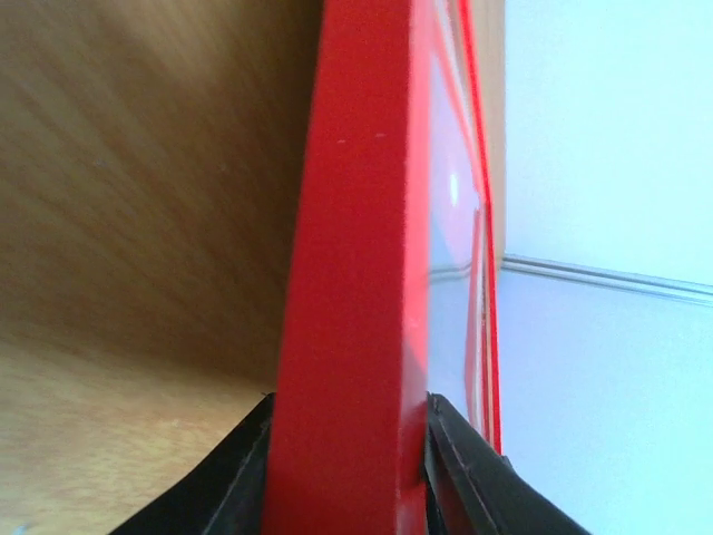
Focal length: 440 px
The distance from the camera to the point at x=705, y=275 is 0.80 m.
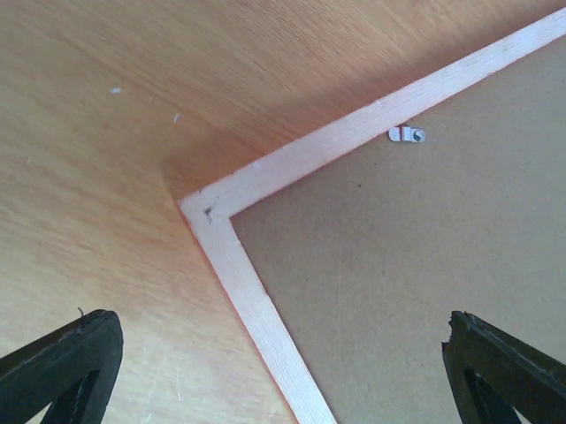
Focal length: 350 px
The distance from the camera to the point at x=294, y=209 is 0.17 m.
